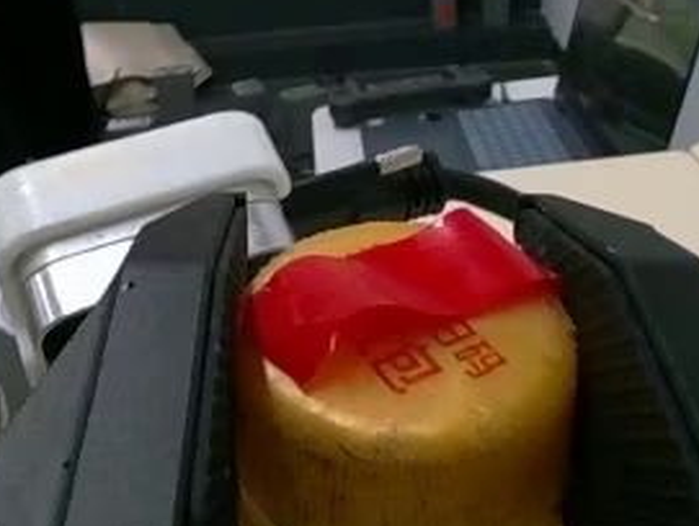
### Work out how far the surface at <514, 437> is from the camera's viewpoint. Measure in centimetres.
8.2 centimetres

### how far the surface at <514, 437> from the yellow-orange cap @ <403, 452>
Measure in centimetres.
0.9 centimetres

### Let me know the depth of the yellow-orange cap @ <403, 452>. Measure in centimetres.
8.4 centimetres

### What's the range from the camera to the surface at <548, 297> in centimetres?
8.6 centimetres

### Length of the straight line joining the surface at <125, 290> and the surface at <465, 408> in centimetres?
2.8 centimetres

